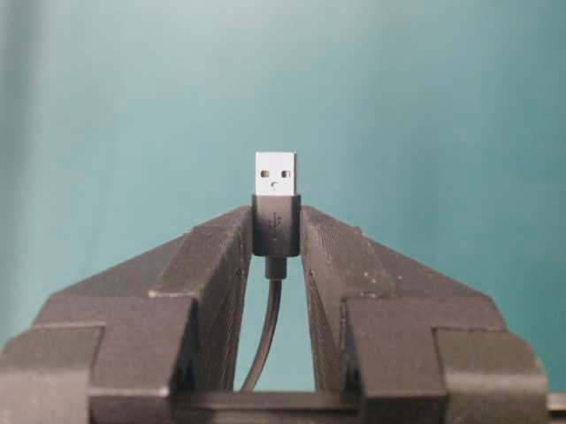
How far is the surface at column 225, row 73 from where the picture was taken? Roughly is fine.
Answer: Approximately 33cm
The black USB plug at pixel column 276, row 225 or the surface at column 158, row 335, farther from camera?
Answer: The black USB plug at pixel column 276, row 225
What's the depth to the surface at column 429, row 189? Roughly is fine.
Answer: Approximately 37cm
Measure the straight-line distance from the surface at column 82, row 20 to the black USB plug at pixel column 276, row 225. Roughly is fine.
Answer: Approximately 21cm
What is the distance between the camera and the surface at column 245, row 15? Roughly is fine.
Answer: Approximately 33cm
What's the depth to the surface at column 208, row 52? Roughly is fine.
Answer: Approximately 33cm
